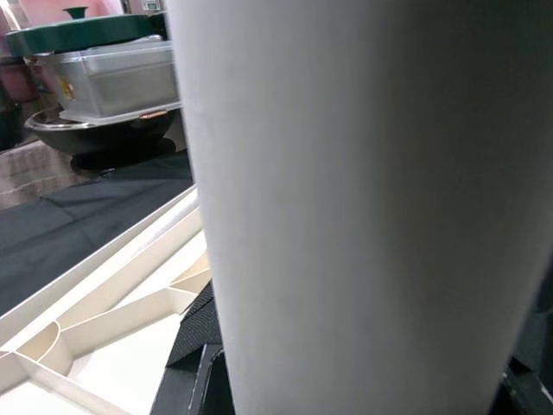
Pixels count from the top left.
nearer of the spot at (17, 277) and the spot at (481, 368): the spot at (481, 368)
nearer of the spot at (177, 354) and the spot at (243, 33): the spot at (243, 33)
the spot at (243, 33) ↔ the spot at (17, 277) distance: 50.3cm
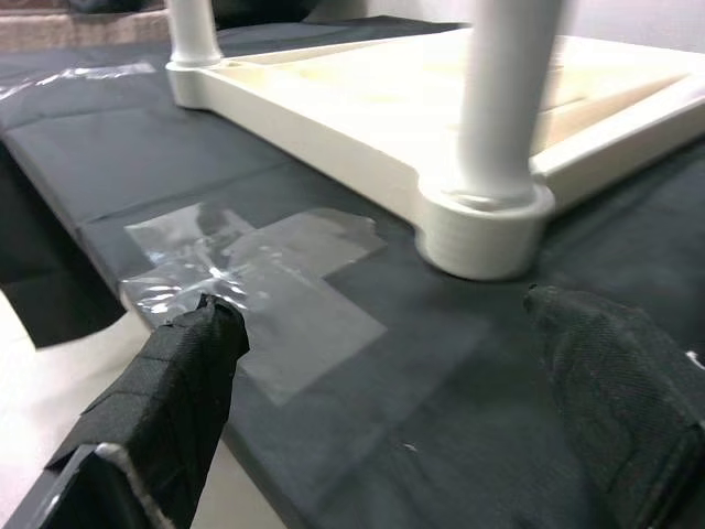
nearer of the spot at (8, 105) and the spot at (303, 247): the spot at (303, 247)
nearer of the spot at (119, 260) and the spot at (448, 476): the spot at (448, 476)
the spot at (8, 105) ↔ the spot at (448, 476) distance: 48.9cm
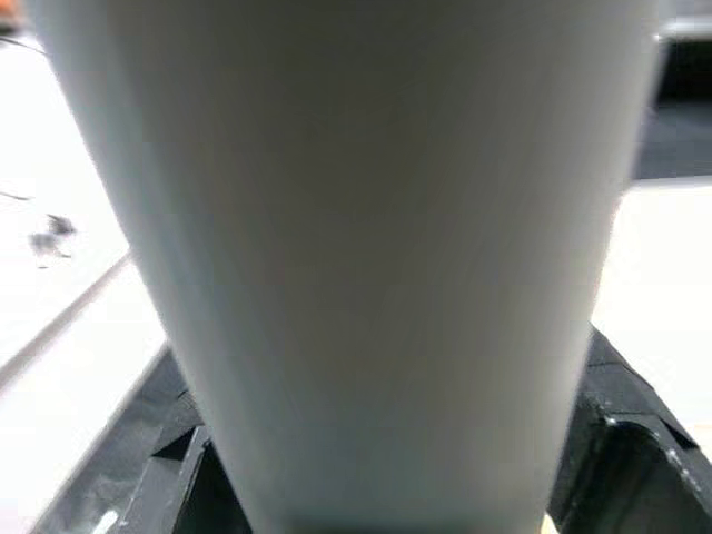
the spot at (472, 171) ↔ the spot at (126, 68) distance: 2.9cm
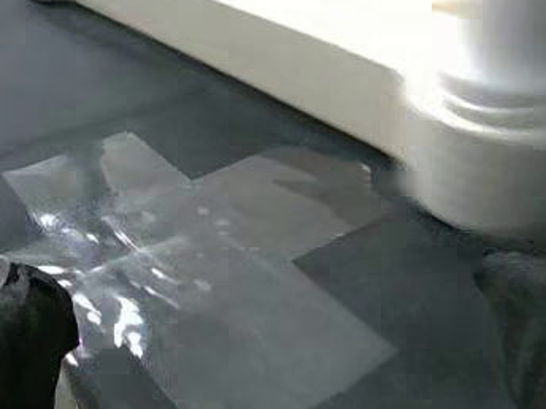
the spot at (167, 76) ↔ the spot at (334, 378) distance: 19.2cm
